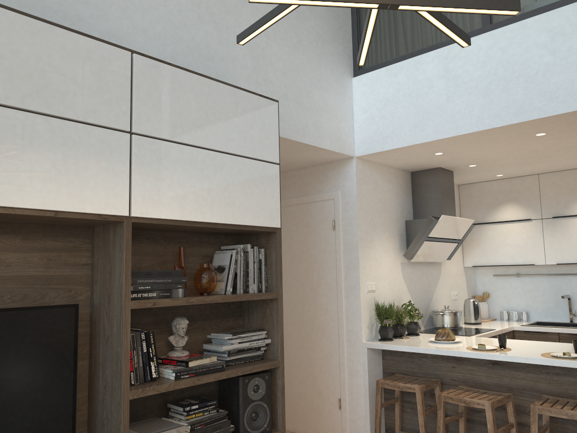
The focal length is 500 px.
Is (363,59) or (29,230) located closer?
(363,59)

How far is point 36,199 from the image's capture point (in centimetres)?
197

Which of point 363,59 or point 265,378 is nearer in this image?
point 363,59

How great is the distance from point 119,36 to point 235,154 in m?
0.88

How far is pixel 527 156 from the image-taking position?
440 centimetres

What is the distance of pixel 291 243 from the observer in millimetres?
4696

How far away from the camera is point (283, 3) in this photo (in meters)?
1.06

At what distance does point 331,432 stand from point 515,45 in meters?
3.33

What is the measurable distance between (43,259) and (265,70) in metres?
2.00

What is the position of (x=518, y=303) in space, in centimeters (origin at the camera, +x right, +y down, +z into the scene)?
(257, 97, 557)

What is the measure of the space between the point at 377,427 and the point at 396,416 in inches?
11.9

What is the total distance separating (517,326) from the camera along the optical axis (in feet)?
16.4

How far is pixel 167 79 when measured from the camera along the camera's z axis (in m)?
2.49

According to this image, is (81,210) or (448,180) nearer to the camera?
(81,210)

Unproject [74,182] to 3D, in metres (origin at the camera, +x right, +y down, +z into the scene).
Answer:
(-0.89, -0.14, 2.08)

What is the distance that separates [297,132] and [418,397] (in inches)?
82.9

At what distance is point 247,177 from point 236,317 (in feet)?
2.94

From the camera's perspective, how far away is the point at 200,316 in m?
2.90

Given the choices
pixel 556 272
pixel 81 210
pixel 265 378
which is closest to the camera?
pixel 81 210

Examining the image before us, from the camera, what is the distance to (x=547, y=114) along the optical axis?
3259 mm

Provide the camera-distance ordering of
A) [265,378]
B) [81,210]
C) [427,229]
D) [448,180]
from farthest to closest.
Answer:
[448,180], [427,229], [265,378], [81,210]

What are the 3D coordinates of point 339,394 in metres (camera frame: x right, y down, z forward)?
(0.43, 1.50, 4.21)

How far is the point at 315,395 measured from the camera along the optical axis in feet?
14.4
